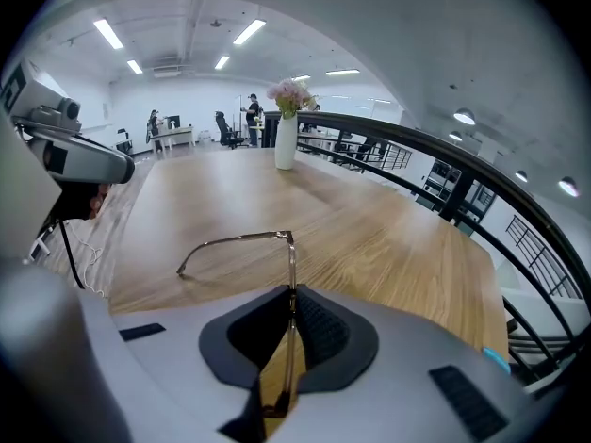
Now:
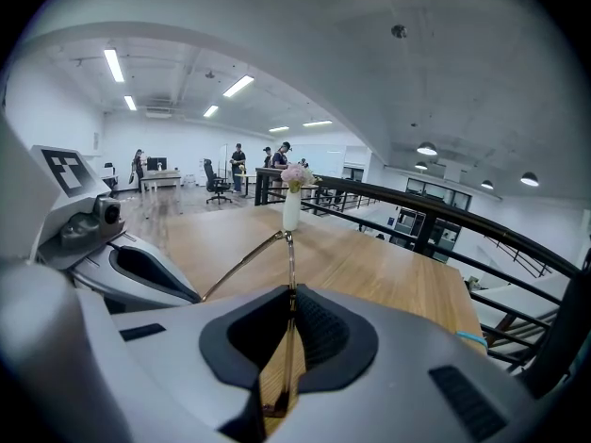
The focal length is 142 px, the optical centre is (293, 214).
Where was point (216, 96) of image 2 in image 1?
[227, 46]
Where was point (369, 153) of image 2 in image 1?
[400, 111]
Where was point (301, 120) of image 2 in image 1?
[324, 68]
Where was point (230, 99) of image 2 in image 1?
[242, 47]
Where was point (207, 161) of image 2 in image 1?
[219, 114]
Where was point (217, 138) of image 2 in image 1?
[231, 90]
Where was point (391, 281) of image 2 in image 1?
[407, 246]
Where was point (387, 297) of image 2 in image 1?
[397, 269]
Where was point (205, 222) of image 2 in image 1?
[190, 162]
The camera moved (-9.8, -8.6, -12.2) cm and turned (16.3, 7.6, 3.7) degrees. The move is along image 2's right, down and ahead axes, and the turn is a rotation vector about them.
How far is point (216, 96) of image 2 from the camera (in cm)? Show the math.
Match in image 1: (227, 46)
Lens distortion: too large to triangulate
Depth by eye: about 335.1 cm
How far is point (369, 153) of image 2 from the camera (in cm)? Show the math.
Match in image 1: (400, 111)
Lens distortion: too large to triangulate
Depth by eye: about 419.6 cm
